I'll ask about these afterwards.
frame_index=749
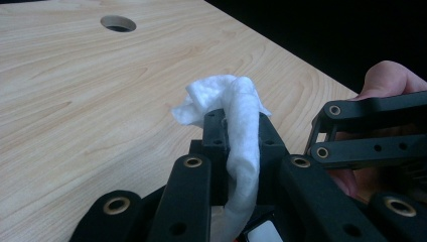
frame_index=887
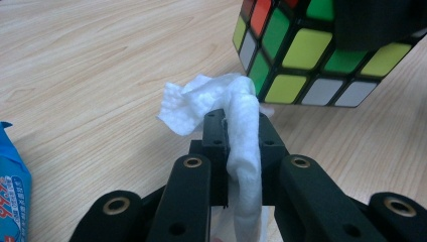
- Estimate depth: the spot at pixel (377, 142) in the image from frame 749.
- Along the camera's viewing axis, the spot at pixel (377, 142) in the image from frame 749 is 3.7 in out.
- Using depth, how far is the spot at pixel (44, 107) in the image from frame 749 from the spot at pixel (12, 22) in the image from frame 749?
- The actual distance between the spot at pixel (44, 107) in the image from frame 749 and the spot at pixel (12, 22) in the image from frame 749 is close to 5.8 in.
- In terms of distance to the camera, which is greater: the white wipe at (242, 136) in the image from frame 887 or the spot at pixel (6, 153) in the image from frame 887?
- As for the white wipe at (242, 136) in the image from frame 887 and the spot at pixel (6, 153) in the image from frame 887, the farther away is the spot at pixel (6, 153) in the image from frame 887.
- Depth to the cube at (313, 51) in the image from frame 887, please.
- The estimated depth of the cube at (313, 51) in the image from frame 887 from the camera is 3.1 in.
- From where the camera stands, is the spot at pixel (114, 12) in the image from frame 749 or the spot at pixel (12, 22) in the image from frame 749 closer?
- Of the spot at pixel (114, 12) in the image from frame 749 and the spot at pixel (12, 22) in the image from frame 749, nearest the camera position is the spot at pixel (12, 22) in the image from frame 749.
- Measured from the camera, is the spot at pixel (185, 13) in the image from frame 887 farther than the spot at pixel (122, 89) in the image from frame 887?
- yes
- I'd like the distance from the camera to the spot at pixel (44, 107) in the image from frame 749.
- From the lens, the spot at pixel (44, 107) in the image from frame 749 is about 7.7 in away.
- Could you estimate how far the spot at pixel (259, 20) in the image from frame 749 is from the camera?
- The estimated depth of the spot at pixel (259, 20) in the image from frame 749 from the camera is 20.8 in.
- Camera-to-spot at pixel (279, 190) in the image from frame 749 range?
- The spot at pixel (279, 190) in the image from frame 749 sits 2.9 in from the camera.
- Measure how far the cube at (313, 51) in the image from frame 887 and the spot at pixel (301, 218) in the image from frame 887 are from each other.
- From the cube at (313, 51) in the image from frame 887 to the spot at pixel (301, 218) in the image from frame 887 it is 2.3 in.
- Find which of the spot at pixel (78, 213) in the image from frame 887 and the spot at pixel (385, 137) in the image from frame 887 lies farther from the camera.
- Of the spot at pixel (78, 213) in the image from frame 887 and the spot at pixel (385, 137) in the image from frame 887, the more distant from the viewpoint is the spot at pixel (385, 137) in the image from frame 887.
